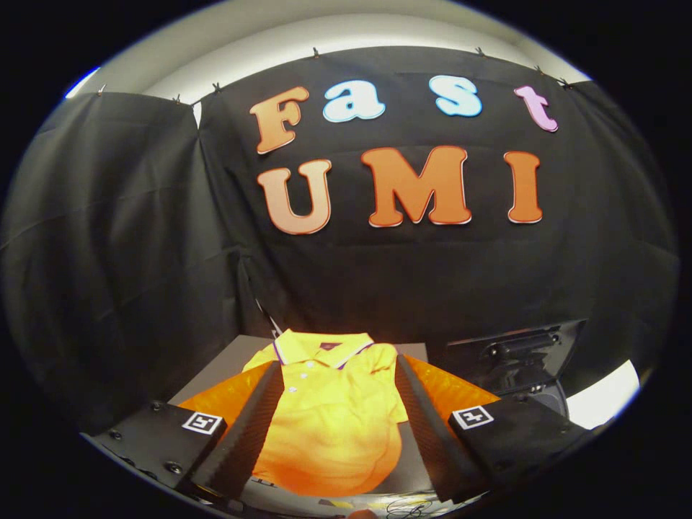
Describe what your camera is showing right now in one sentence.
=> A yellow collared shirt lies on a table between two gripper fingers, with black curtains behind it carrying colourful letters that read "Fast UMI".
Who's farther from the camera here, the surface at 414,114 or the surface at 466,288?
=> The surface at 466,288
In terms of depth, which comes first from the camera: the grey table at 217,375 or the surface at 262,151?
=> The grey table at 217,375
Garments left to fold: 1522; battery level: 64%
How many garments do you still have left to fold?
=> 1522 garments
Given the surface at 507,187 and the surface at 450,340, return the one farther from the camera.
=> The surface at 450,340
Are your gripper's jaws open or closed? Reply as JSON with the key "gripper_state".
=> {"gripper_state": "open"}
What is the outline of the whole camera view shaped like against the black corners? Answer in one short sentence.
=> The view is rounded, like a wide oval.
